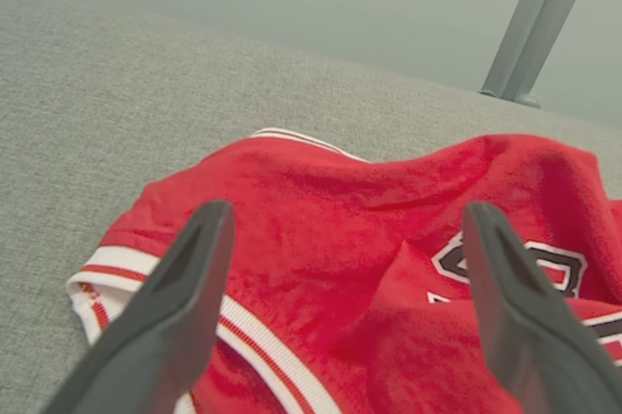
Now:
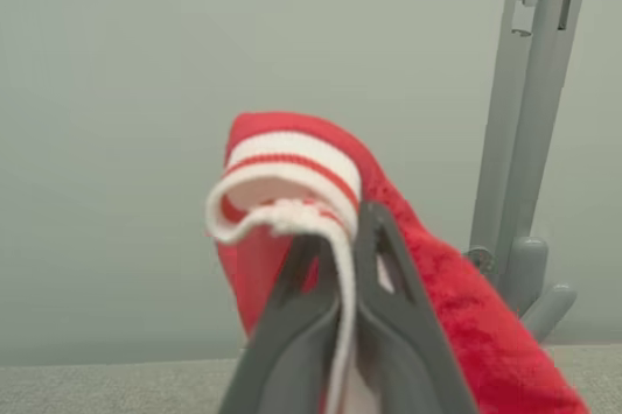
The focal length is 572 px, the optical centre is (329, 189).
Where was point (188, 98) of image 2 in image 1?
out of view
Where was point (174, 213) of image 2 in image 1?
[265, 3]
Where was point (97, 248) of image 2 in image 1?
[196, 18]
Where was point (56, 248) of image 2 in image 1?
[163, 10]
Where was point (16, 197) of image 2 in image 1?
out of view
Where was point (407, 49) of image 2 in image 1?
out of view
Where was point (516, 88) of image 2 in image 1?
out of view
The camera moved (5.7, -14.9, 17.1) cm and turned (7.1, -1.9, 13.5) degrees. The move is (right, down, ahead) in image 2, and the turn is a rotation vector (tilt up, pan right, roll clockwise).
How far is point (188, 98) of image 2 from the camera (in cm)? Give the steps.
In image 1: out of view, so can't triangulate
Depth ≈ 52.2 cm
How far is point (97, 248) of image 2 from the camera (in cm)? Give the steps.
In image 1: (196, 18)
Lens distortion: small
With the camera's turn undone = (196, 18) rotated by (-7.1, 1.9, -13.5) degrees = (192, 125)
Disparity in y = 125 - 248 = -123 px
Pixels from centre = 125 - 189 = -64 px
Depth = (focal length × move down - pixels from centre × move ahead) / disparity = (572 × (-14.9) - (-64) × 17.1) / (-123) = (-8522.8 - (-1094.4)) / (-123) = -7428.4 / (-123) = 60.4 cm
